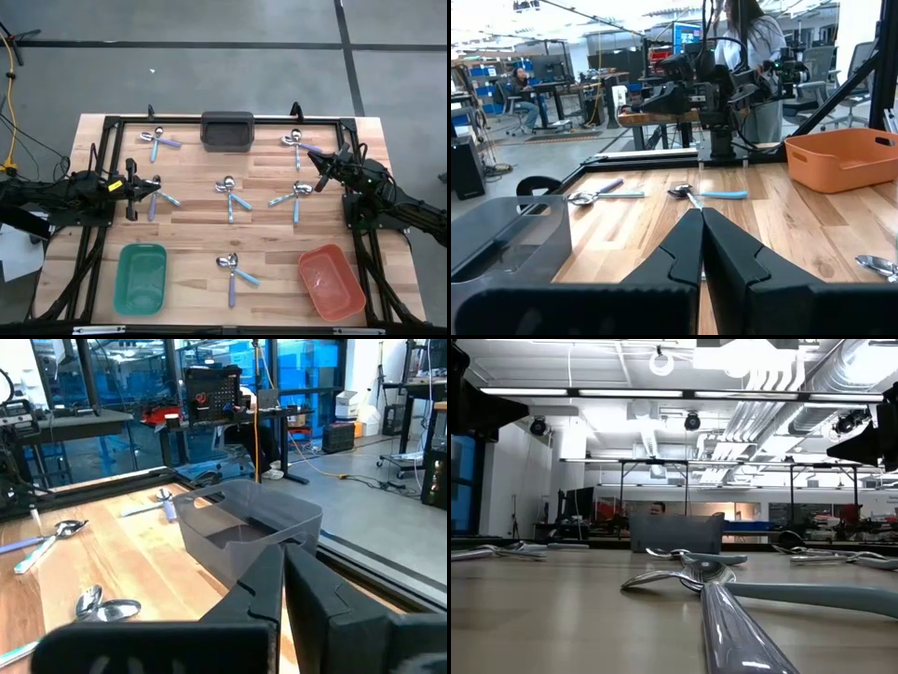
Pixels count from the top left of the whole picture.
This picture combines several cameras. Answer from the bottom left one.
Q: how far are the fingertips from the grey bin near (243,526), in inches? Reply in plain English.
The grey bin near (243,526) is 16.1 inches away.
